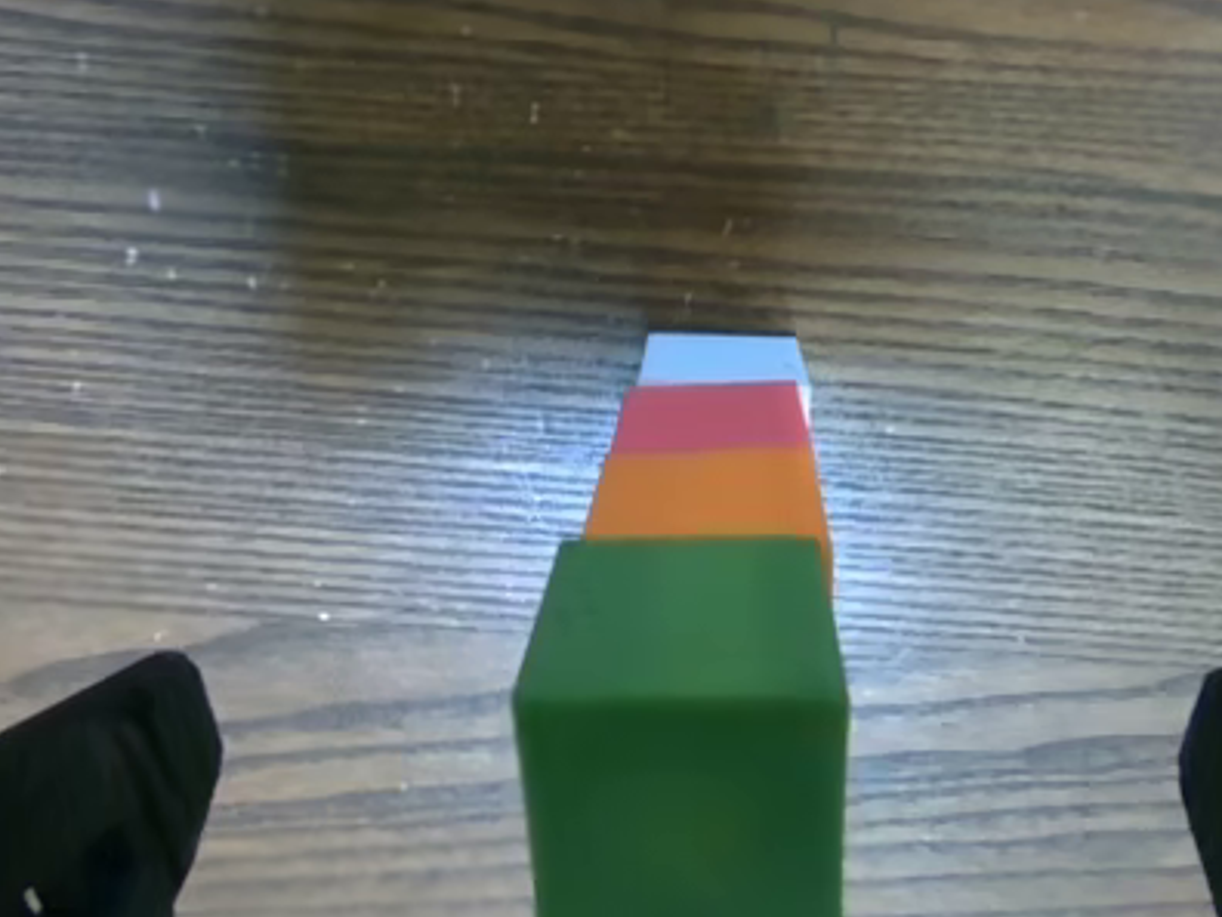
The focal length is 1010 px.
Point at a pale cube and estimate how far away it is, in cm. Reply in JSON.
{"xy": [726, 356], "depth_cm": 16.2}
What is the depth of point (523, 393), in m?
0.178
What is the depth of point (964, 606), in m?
0.191
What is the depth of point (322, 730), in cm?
20.2
